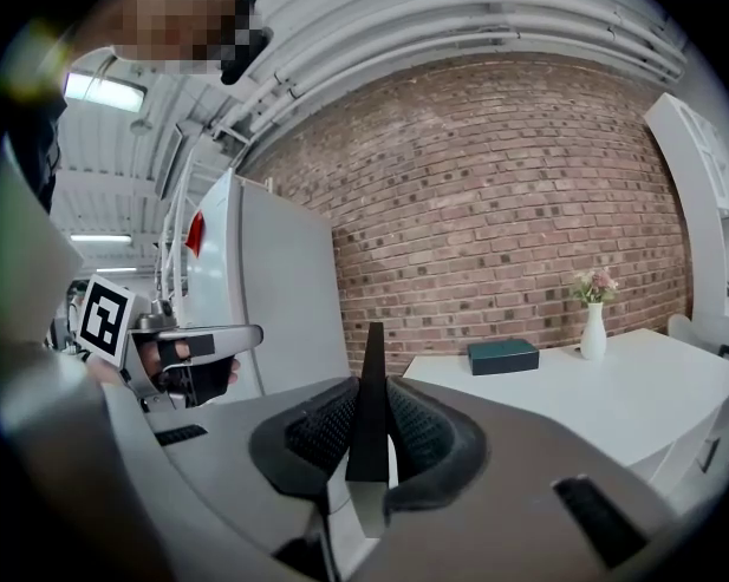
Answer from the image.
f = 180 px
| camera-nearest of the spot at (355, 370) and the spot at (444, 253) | the spot at (444, 253) |
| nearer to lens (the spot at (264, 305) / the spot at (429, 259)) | the spot at (264, 305) |
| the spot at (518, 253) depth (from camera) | 61 centimetres |
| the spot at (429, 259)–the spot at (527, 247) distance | 45 centimetres |
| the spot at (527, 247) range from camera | 59 centimetres |
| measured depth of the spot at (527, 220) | 58 centimetres |
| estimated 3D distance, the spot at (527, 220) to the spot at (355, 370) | 117 centimetres |
